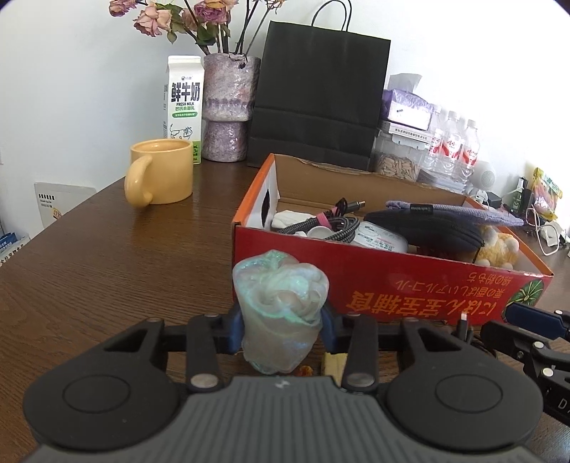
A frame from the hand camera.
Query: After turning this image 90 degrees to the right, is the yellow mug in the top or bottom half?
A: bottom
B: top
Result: B
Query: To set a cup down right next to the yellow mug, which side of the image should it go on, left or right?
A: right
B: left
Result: B
